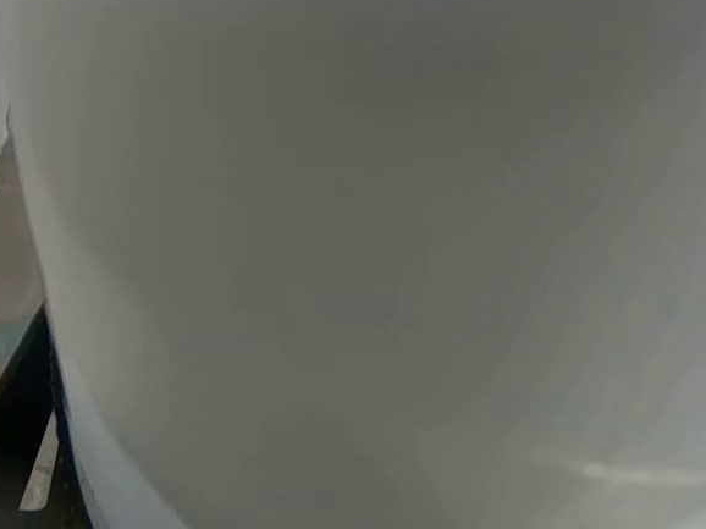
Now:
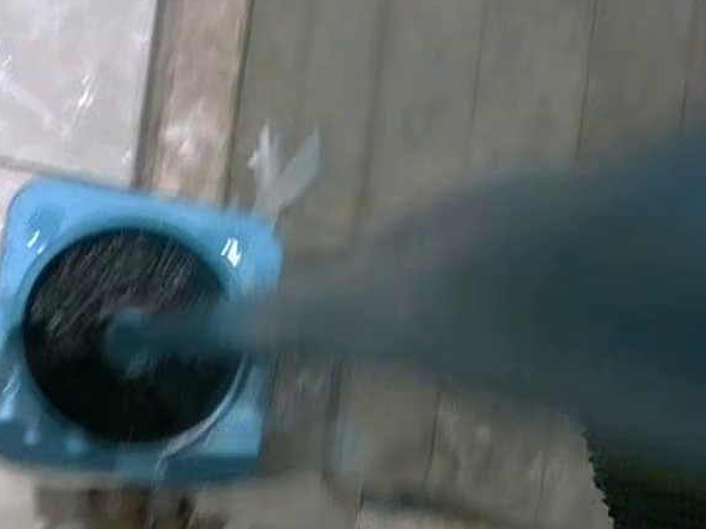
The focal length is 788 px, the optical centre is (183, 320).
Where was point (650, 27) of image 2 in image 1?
out of view
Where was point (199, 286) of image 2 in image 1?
out of view
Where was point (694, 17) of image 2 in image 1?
out of view
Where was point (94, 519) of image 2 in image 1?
out of view
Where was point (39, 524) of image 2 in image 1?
out of view
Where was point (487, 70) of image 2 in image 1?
out of view
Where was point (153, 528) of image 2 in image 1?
out of view
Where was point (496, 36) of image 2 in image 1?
out of view
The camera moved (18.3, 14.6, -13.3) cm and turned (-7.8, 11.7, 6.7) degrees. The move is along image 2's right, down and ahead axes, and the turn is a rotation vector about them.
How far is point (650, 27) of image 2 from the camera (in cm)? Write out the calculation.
Same point in image 1: out of view, so can't triangulate
Depth by eye ≈ 51.5 cm
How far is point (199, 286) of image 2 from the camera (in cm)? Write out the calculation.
Same point in image 1: out of view, so can't triangulate
Depth by eye ≈ 27.5 cm
